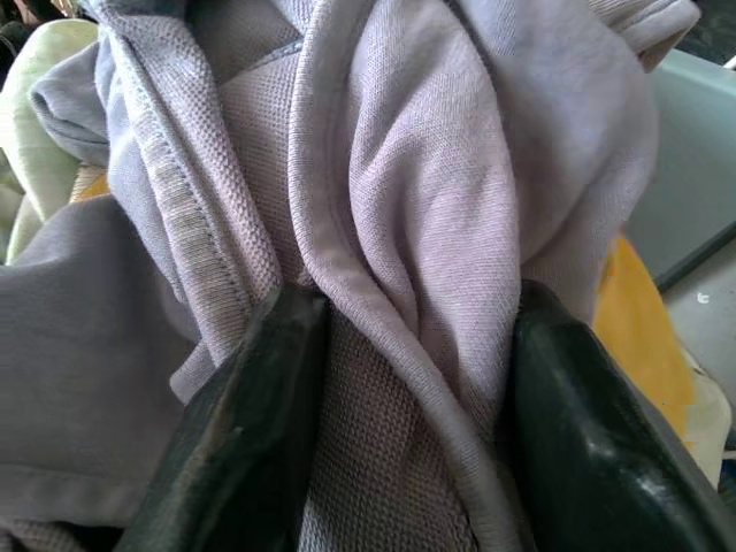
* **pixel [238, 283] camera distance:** 3.6 inches
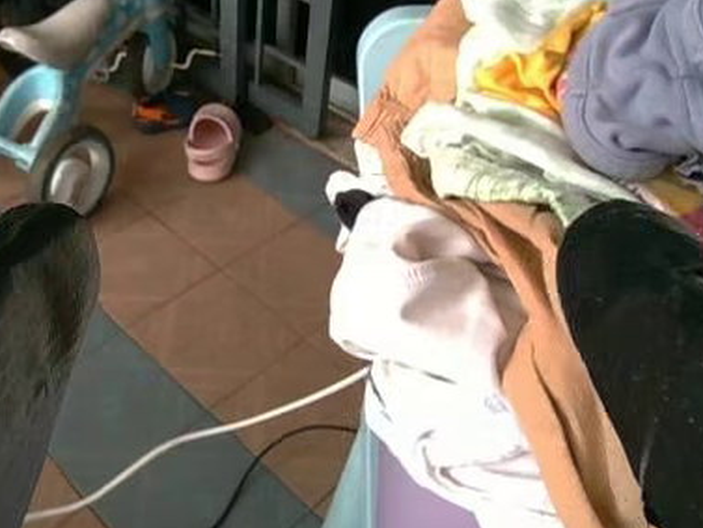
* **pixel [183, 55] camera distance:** 55.6 inches
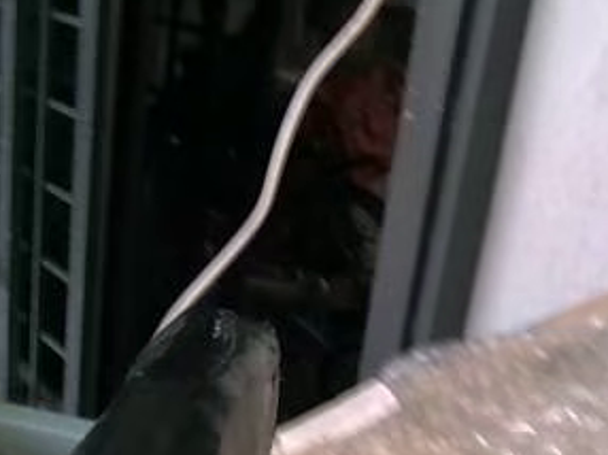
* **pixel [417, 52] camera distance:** 31.3 inches
